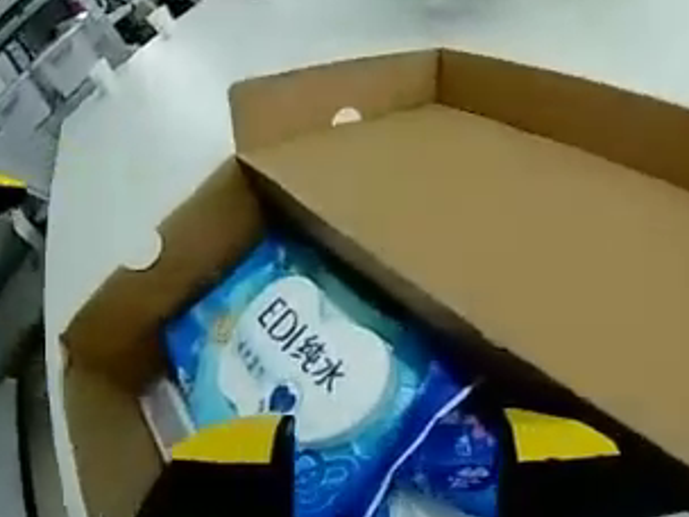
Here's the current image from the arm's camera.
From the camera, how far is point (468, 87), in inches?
Around 11.3 in.
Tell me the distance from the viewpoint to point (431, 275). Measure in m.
Around 0.148 m.
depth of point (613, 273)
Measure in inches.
Around 5.5 in.
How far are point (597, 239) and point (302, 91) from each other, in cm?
Around 18.4 cm.
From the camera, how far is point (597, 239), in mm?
Around 158 mm.
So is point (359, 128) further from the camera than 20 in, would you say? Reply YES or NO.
NO.
